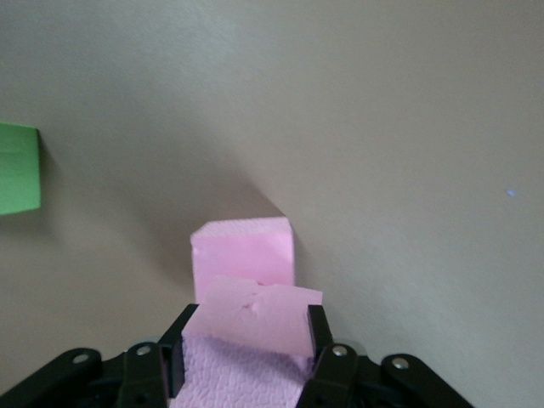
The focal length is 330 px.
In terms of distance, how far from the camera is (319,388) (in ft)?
0.290

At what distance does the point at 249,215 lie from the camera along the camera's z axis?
253 millimetres

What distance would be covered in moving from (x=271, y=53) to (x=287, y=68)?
16 millimetres

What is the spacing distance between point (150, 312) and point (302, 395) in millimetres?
208

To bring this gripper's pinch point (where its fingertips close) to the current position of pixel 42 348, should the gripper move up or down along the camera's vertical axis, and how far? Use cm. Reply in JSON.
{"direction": "down", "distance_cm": 5.1}

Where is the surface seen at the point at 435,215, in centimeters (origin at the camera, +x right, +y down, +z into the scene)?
(12.5, 0.6, 25.5)

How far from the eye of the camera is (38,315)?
260 mm

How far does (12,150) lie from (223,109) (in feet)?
0.477

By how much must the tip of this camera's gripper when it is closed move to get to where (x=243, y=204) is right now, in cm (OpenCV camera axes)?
(-1.3, -6.5, 8.8)

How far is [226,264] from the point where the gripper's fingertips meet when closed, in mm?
46

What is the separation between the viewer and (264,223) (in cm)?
22.8

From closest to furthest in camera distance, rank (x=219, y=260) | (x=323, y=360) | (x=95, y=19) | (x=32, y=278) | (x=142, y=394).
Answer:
1. (x=142, y=394)
2. (x=323, y=360)
3. (x=219, y=260)
4. (x=95, y=19)
5. (x=32, y=278)

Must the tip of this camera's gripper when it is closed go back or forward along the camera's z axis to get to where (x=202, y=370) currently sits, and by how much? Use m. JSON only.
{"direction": "back", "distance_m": 0.031}

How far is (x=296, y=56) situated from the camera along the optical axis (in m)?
0.239

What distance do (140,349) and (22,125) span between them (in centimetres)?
22.0

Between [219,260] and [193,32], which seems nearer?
[219,260]

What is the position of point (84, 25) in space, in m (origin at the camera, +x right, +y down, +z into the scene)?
(-0.137, -0.131, 0.235)

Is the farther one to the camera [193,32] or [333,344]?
[193,32]

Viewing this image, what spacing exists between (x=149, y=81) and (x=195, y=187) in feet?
0.276

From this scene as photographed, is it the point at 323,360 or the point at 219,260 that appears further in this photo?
the point at 219,260

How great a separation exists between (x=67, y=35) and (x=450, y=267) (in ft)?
1.107

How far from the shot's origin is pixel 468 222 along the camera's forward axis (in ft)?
0.841

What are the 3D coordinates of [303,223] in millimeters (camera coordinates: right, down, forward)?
(22, 13, 255)

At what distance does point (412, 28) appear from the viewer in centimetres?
23.8

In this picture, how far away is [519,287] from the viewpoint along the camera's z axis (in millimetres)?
264

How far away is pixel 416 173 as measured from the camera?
25.1 centimetres

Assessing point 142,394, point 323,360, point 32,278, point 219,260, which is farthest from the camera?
point 32,278
